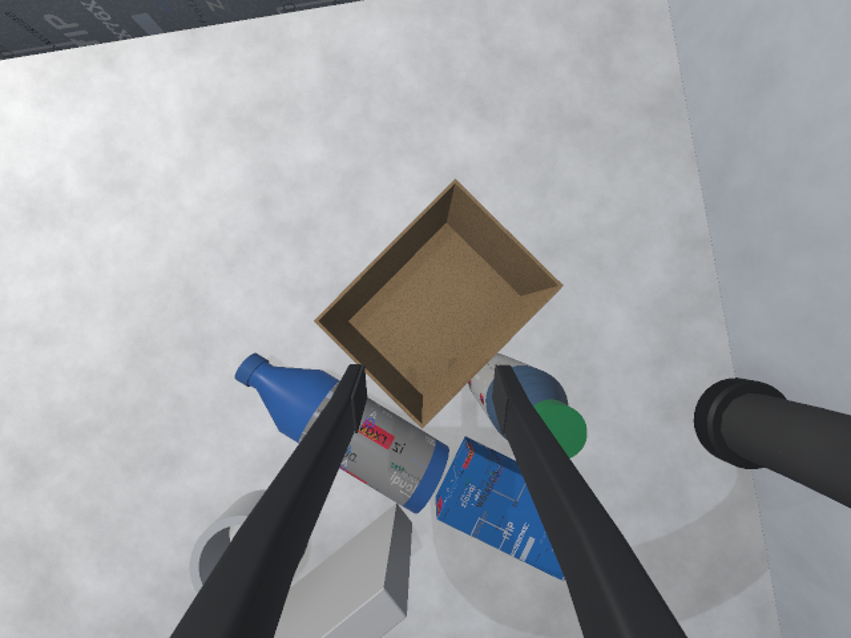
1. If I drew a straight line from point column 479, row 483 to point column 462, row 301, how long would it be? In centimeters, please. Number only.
18
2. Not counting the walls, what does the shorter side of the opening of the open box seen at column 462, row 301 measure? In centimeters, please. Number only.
11
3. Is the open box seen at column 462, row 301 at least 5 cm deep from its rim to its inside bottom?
Yes.
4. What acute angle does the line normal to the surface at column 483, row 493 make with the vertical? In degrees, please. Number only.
0
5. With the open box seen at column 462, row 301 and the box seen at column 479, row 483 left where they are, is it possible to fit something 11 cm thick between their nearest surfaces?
No.
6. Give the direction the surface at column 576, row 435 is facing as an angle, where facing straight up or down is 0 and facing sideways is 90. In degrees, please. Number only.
0
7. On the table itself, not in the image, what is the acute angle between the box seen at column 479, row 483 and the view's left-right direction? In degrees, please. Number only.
26
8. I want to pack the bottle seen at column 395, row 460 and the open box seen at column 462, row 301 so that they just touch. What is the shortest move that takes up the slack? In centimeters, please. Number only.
2
